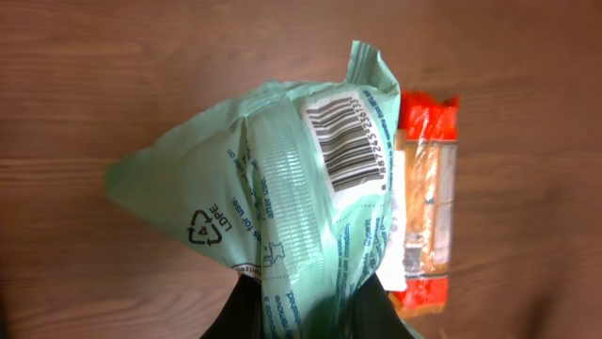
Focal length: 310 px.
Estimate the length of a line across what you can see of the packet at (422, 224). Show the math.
Actual size ≈ 30.2 cm
Edges: (418, 314), (428, 95)
Size in the image = √((428 − 418)² + (314 − 95)²) = 219 px
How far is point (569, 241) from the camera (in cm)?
52.1
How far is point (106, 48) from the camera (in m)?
0.319
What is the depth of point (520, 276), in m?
0.501
